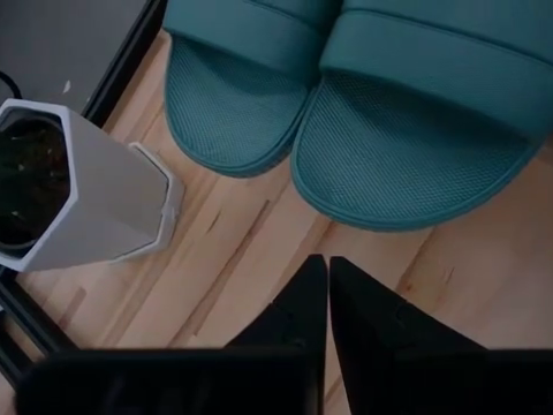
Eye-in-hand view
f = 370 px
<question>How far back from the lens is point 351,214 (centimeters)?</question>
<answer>From where the picture was taken, point 351,214 is about 16.4 cm away.</answer>
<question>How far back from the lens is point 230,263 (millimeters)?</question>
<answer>Along the camera's viewing axis, point 230,263 is 380 mm out.</answer>
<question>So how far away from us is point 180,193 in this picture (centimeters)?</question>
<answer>The range from the camera to point 180,193 is 40.8 cm.</answer>
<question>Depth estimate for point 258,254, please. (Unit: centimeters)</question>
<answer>From the viewpoint of this photo, point 258,254 is 37.0 cm away.</answer>
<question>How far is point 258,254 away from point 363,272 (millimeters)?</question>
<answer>Taking depth into account, point 258,254 and point 363,272 are 285 mm apart.</answer>
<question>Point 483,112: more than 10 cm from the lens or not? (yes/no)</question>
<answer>yes</answer>
